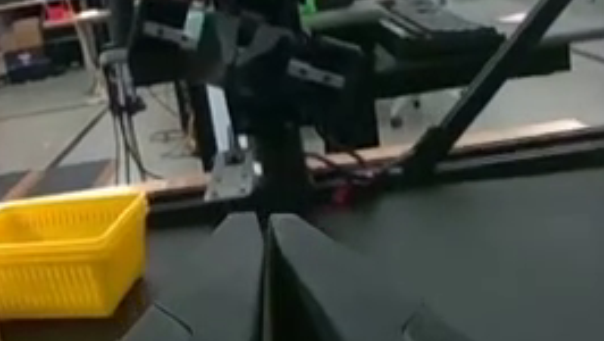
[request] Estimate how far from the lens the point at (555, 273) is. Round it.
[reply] 59 centimetres
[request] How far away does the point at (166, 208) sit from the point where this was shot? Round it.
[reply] 79 centimetres
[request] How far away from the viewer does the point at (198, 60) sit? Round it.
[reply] 58 centimetres
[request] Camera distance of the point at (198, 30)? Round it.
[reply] 56 centimetres
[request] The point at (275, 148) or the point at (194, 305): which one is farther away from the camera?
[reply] the point at (275, 148)
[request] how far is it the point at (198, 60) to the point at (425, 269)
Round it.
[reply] 25 centimetres
